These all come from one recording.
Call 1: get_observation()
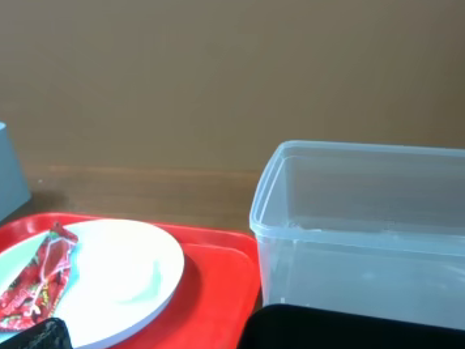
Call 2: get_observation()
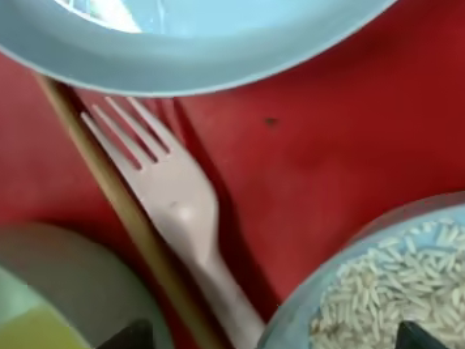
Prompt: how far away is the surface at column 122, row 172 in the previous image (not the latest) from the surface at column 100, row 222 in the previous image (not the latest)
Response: 192 millimetres.

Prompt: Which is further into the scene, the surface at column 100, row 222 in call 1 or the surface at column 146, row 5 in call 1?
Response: The surface at column 146, row 5 in call 1.

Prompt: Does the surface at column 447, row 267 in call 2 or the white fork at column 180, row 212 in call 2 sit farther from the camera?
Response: The white fork at column 180, row 212 in call 2.

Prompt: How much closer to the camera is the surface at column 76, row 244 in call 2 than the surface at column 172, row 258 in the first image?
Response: 263 millimetres.

